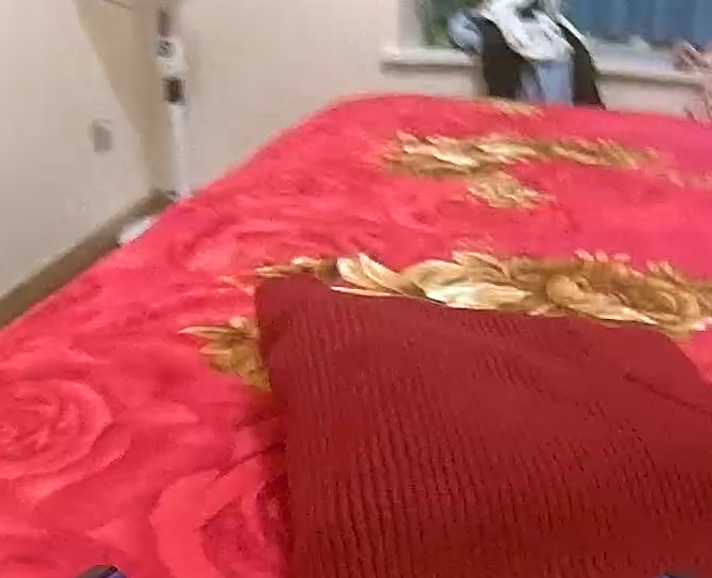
[request] What's the depth of the surface at (529, 427) in this frame?
[reply] The surface at (529, 427) appears at a camera distance of 38 cm.
[request] Between the surface at (226, 569) and the surface at (680, 130), which is further from where the shot was taken?
[reply] Comparing how far the surface at (680, 130) and the surface at (226, 569) are from the camera, the farther is the surface at (680, 130).
[request] Estimate the true distance between the surface at (226, 569) and the surface at (554, 443).
[reply] The segment joining the surface at (226, 569) and the surface at (554, 443) has a length of 18 cm.
